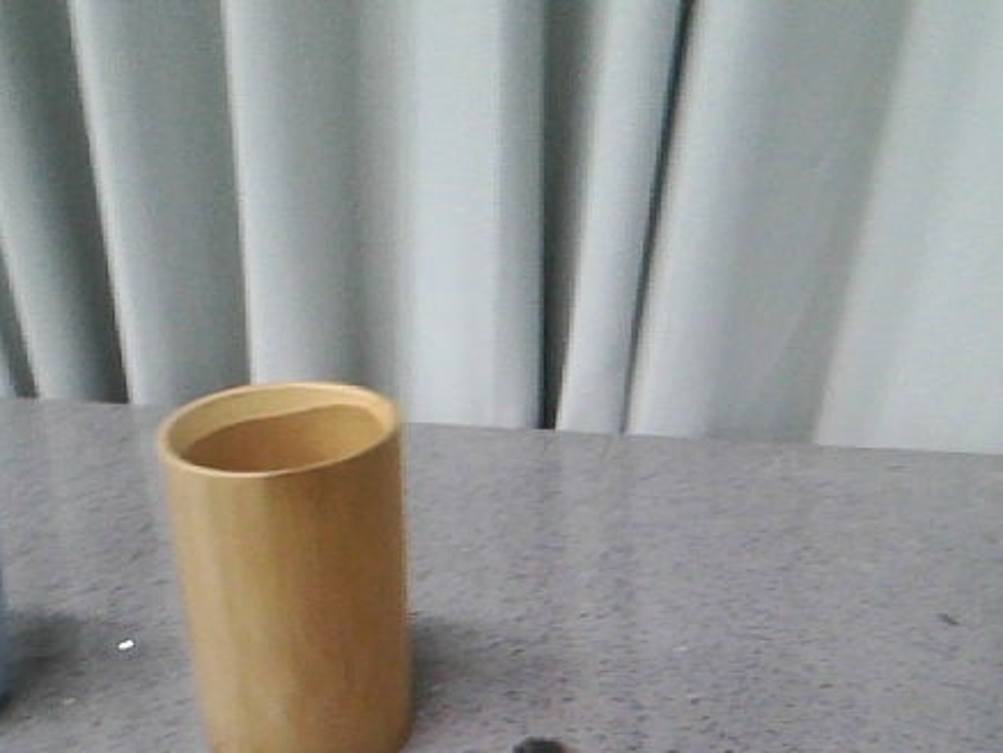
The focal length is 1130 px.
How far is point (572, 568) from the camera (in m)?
0.55
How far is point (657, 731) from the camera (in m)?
0.44
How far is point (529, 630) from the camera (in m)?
0.50
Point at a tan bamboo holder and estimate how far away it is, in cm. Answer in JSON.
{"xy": [269, 591], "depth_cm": 36.4}
